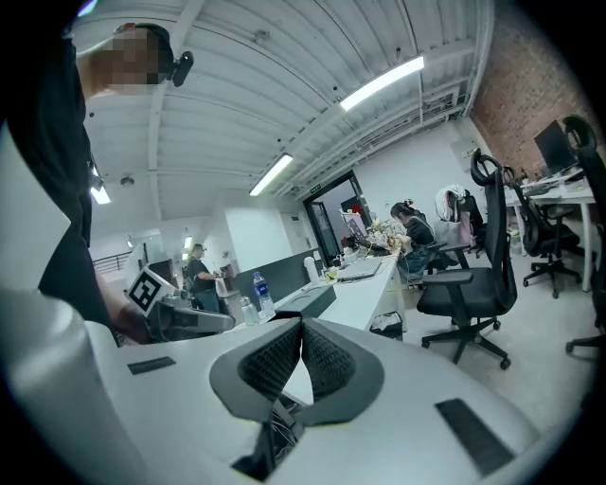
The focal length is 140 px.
Looking at this photo, is the spot at column 284, row 235 or the spot at column 343, row 243 farther from where the picture was taken? the spot at column 284, row 235
Is it the spot at column 310, row 179 or the spot at column 365, row 258 that's closer to the camera? the spot at column 365, row 258
For the log: distance between the spot at column 310, row 179 and the spot at column 339, row 156 in centimetres? roughly 96 cm
Given 700 cm, is the spot at column 339, row 156 nearer the camera than that? (Y/N) Y
